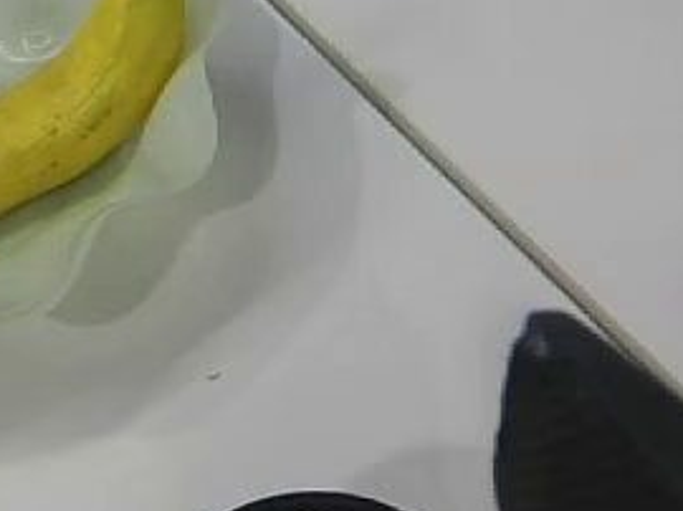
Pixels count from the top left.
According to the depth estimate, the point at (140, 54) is 0.439m from the camera.
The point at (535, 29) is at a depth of 0.503m.
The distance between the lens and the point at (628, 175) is 0.462m.
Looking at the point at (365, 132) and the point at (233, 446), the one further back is the point at (365, 132).
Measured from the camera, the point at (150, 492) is 0.402m away.
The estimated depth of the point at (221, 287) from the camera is 0.443m.
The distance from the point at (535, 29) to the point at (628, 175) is 0.078m.
